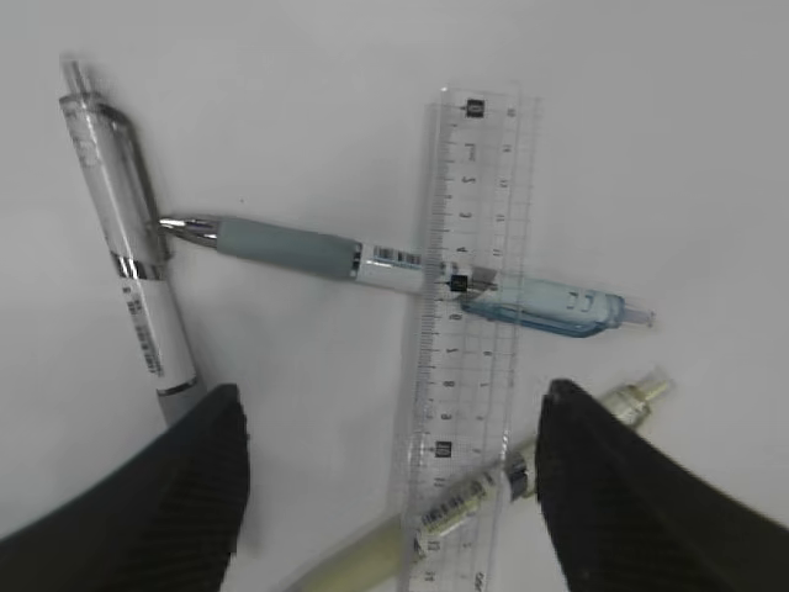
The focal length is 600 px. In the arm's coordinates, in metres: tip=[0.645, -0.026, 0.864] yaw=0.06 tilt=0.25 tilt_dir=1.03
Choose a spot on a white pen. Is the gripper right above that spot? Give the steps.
White pen: pixel (136, 308)
Going straight down, the gripper lands at: (356, 308)
Error right in the image ~ -0.061 m
Error up in the image ~ 0.005 m
Image right, in the arm's axes = (cos(yaw), sin(yaw)) = (cos(0.06), sin(0.06)) = (0.998, 0.060)
Image up, in the arm's axes = (-sin(yaw), cos(yaw)) = (-0.060, 0.998)
Move = error right * image right + error up * image up = -0.061 * (0.998, 0.060) + 0.005 * (-0.060, 0.998) = (-0.061, 0.001) m
Goal = tip + move = (0.645, -0.026) + (-0.061, 0.001) = (0.584, -0.025) m
Distance to move = sqrt((-0.061)**2 + 0.001**2) = 0.061 m
Lined up (within 0.02 m)? 0.061 >= 0.02, so no
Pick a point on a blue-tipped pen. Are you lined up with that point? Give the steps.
Blue-tipped pen: pixel (407, 263)
Going straight down, the gripper lands at: (356, 308)
Error right in the image ~ 0.015 m
Error up in the image ~ 0.015 m
Image right, in the arm's axes = (cos(yaw), sin(yaw)) = (cos(0.06), sin(0.06)) = (0.998, 0.060)
Image up, in the arm's axes = (-sin(yaw), cos(yaw)) = (-0.060, 0.998)
Move = error right * image right + error up * image up = 0.015 * (0.998, 0.060) + 0.015 * (-0.060, 0.998) = (0.014, 0.016) m
Goal = tip + move = (0.645, -0.026) + (0.014, 0.016) = (0.659, -0.010) m
Distance to move = sqrt(0.014**2 + 0.016**2) = 0.021 m
Lined up (within 0.02 m)? 0.021 >= 0.02, so no
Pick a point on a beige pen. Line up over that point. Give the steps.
Beige pen: pixel (469, 500)
Going straight down, the gripper lands at: (356, 308)
Error right in the image ~ 0.033 m
Error up in the image ~ -0.058 m
Image right, in the arm's axes = (cos(yaw), sin(yaw)) = (cos(0.06), sin(0.06)) = (0.998, 0.060)
Image up, in the arm's axes = (-sin(yaw), cos(yaw)) = (-0.060, 0.998)
Move = error right * image right + error up * image up = 0.033 * (0.998, 0.060) + (-0.058) * (-0.060, 0.998) = (0.036, -0.056) m
Goal = tip + move = (0.645, -0.026) + (0.036, -0.056) = (0.681, -0.082) m
Distance to move = sqrt(0.036**2 + (-0.056)**2) = 0.067 m
Lined up already (within 0.02 m)? 0.067 >= 0.02, so no
